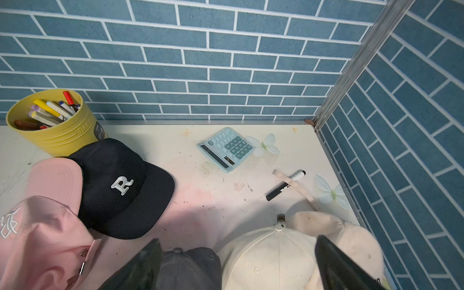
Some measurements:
### The loose beige strap seen at <294, 185> sideways from the fingers: how far? [mm] No need to be exact. Leave out the unit. Count right as positive.
168

### The calculator seen at <226, 149> sideways from the fingers: how far? [mm] No need to be exact. Leave out the unit. Use signs: + is right.
-28

### The cream cap seen at <275, 258> sideways from the fingers: how far? [mm] No need to be exact. Leave out the unit. Count right as positive.
69

